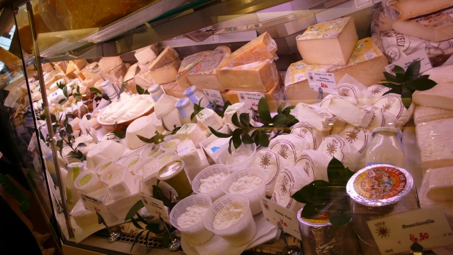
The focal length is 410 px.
How far should the jaws open to grab the plastic ricotta basket at [196, 228]? No need to be exact. It measures about 10 centimetres.
the leafy branch garnish at [407, 82] broader than 15 centimetres
(Y/N) N
From this photo, how wide is the paper-wrapped cheese block at [328, 42]? No need to be exact. Maybe 16 centimetres.
4 centimetres wide hole, the container of fresh ricotta at [231, 219] pass or not
(Y/N) N
Which is further off, the paper-wrapped cheese block at [328, 42] or the plastic ricotta basket at [196, 228]? The paper-wrapped cheese block, I'd say.
